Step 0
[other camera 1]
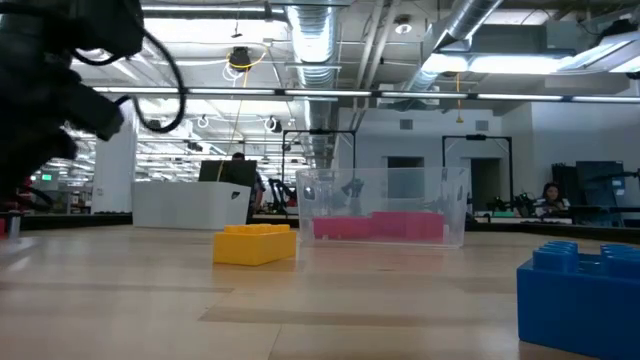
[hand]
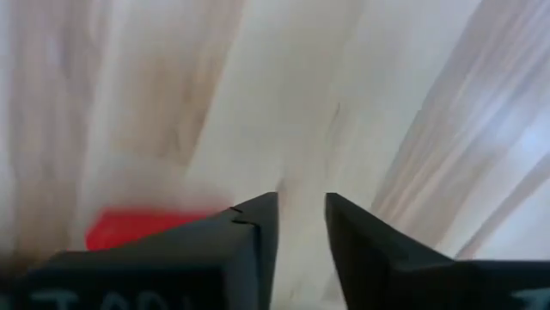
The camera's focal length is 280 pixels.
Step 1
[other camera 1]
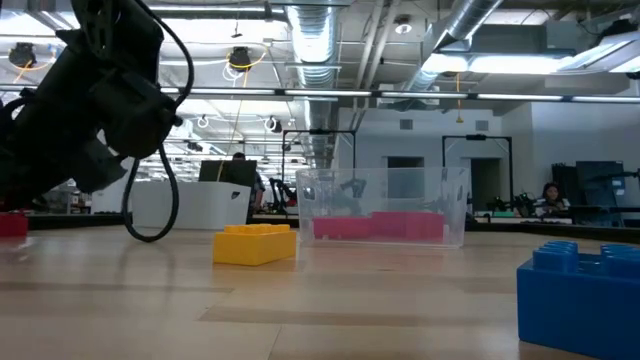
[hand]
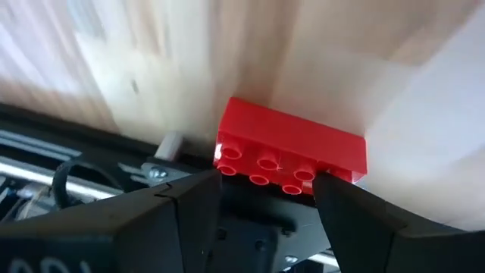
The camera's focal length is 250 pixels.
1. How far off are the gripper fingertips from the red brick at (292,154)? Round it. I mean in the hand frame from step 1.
about 2 cm
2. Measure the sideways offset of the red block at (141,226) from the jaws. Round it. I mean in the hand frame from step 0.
left: 8 cm
